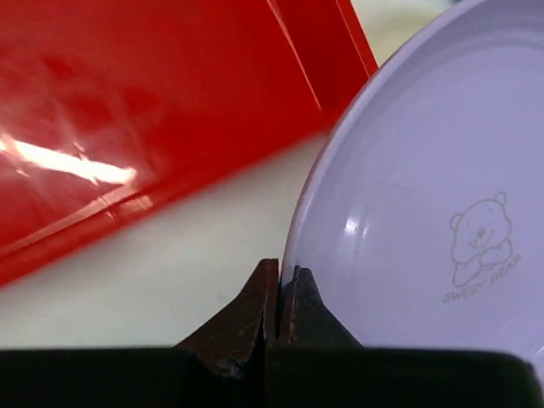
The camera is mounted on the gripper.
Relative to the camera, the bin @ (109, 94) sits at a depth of 13.7 inches.
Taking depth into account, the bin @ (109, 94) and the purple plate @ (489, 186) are 11.1 inches apart.
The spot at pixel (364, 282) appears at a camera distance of 6.2 inches.
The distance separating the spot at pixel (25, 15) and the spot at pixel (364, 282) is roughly 12.3 inches.
